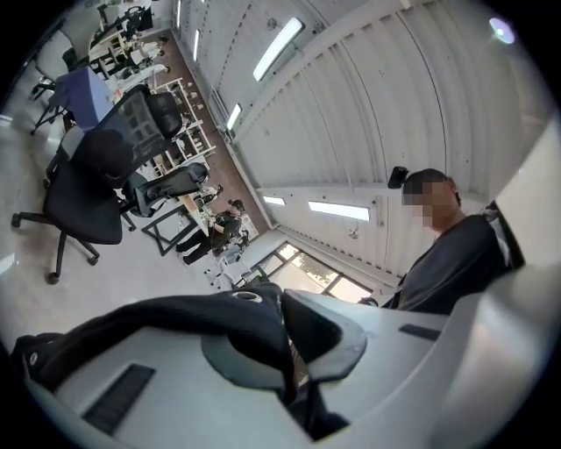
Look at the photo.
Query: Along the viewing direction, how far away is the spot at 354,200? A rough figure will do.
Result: About 84 in.
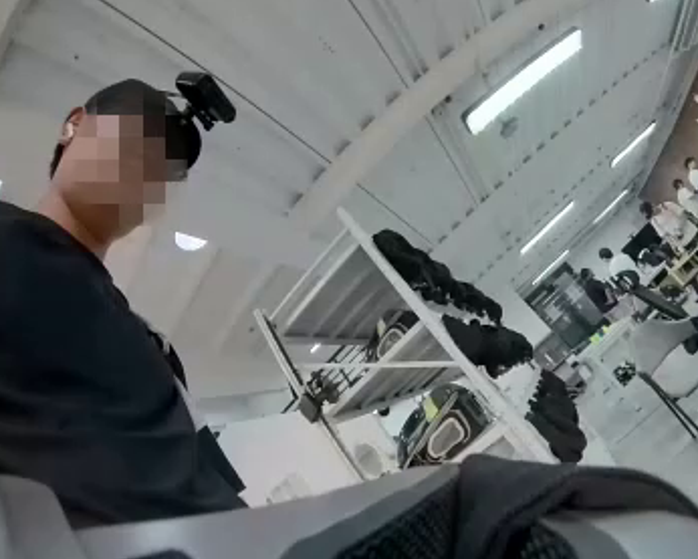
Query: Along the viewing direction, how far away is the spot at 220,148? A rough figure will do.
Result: About 70 in.
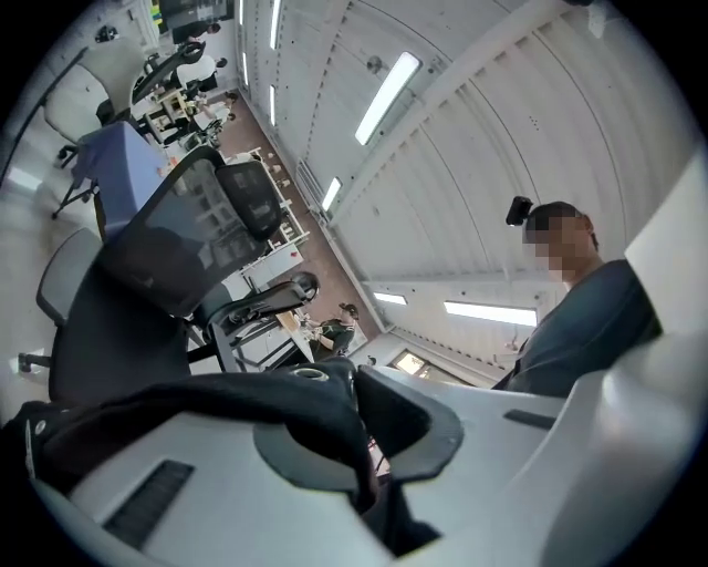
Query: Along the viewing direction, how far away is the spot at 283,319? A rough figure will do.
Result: About 56 in.
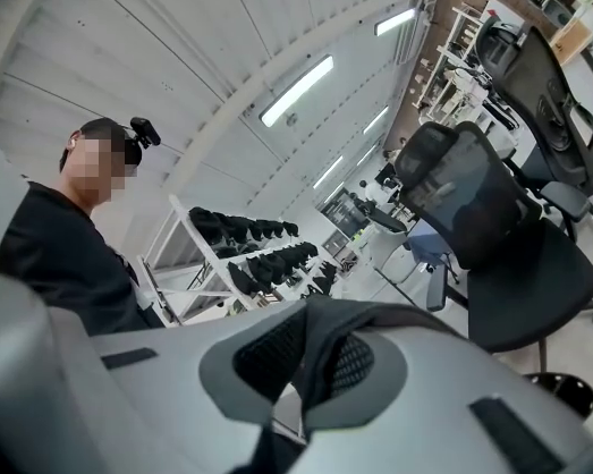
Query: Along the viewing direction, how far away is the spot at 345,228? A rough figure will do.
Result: About 213 in.
